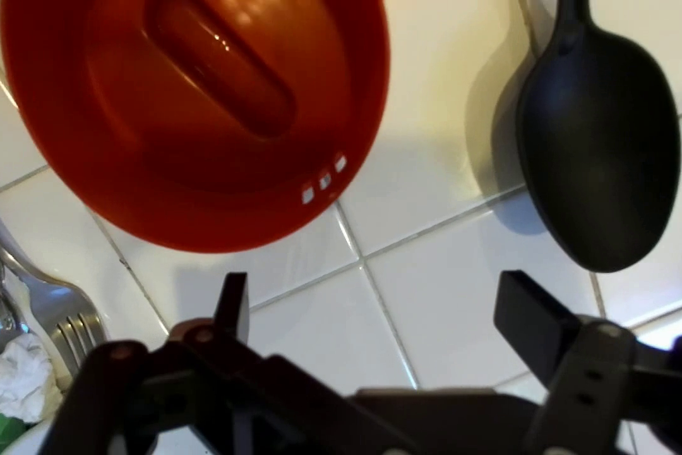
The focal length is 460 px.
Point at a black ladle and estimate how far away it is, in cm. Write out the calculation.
Location: (602, 151)
Edge pixels: (598, 27), (598, 272)
Span in the image = 272 − 27 = 245 px
Physical span ≈ 10.7 cm
Depth = focal length × physical span / span in the image = 460 × 10.7 / 245 = 20.1 cm
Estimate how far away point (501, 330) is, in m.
0.156
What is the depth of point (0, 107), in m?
0.211
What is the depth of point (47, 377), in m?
0.248
